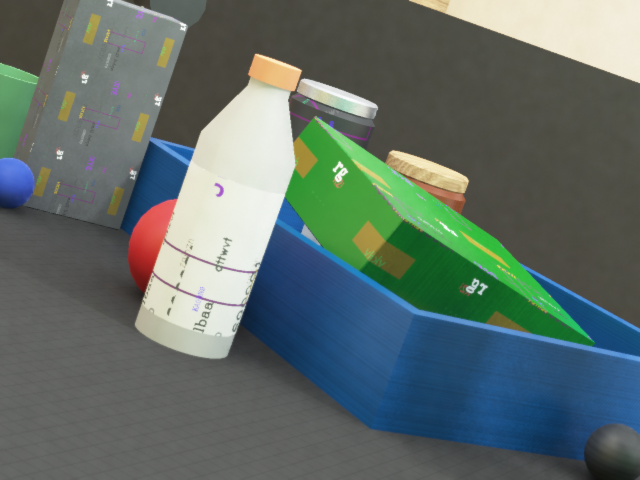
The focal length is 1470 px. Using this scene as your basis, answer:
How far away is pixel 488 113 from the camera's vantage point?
1745 mm

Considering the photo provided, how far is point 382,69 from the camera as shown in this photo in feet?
5.922

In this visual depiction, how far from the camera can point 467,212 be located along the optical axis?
175.6 cm

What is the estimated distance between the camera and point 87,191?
1.152 metres

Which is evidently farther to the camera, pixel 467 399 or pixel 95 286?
pixel 95 286

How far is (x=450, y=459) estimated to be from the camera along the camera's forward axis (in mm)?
876

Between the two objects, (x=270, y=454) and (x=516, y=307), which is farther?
(x=516, y=307)

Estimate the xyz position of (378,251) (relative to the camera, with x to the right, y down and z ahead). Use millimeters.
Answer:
(39, 8, 972)

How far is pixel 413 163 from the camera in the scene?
4.470 ft

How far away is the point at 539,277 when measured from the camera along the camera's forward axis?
1200 millimetres

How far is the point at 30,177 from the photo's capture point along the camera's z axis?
109.7 centimetres

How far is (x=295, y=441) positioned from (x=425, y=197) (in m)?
0.368

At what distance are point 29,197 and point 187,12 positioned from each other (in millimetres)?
333

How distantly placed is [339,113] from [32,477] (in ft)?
2.686

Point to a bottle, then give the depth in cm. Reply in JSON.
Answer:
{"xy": [223, 218], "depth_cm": 88.2}

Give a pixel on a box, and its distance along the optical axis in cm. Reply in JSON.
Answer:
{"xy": [414, 240], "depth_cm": 97.9}

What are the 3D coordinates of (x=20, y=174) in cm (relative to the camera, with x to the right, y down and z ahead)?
(-22.2, -4.9, 109.0)

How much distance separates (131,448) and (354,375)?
22.7 cm

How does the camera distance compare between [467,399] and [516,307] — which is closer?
[467,399]
